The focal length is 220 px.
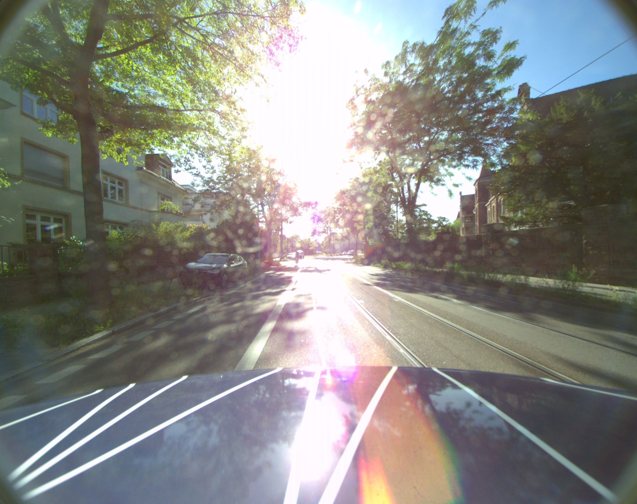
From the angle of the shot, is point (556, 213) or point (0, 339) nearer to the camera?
point (0, 339)

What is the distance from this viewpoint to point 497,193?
620 inches

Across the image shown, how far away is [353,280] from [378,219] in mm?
31238

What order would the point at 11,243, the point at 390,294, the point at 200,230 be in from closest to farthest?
the point at 390,294, the point at 11,243, the point at 200,230

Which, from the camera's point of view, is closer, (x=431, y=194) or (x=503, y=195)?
(x=503, y=195)

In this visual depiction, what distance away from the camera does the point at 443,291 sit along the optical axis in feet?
30.0

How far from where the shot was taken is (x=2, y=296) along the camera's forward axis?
5.99 meters

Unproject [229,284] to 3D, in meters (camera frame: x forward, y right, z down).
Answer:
(12.34, -4.96, 1.66)

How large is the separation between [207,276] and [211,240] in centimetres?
1435

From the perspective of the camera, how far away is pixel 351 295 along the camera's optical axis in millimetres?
8429

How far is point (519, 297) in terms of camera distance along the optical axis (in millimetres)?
7259

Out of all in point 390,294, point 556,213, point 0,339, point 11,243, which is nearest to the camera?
point 0,339

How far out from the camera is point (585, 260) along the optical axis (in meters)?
8.33

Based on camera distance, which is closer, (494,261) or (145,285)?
(145,285)

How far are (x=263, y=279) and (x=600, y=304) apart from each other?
46.6 ft

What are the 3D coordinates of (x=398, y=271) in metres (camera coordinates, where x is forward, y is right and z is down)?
(17.03, 5.99, 1.32)

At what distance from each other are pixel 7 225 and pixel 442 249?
2443cm

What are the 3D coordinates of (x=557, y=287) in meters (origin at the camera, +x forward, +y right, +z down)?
(6.35, 6.76, 0.94)

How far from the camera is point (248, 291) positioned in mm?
10140

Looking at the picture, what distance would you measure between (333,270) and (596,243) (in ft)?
46.8

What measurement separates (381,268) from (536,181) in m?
11.8

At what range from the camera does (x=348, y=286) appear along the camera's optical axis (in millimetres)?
10564

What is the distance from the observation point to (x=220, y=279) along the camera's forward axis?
1006 centimetres
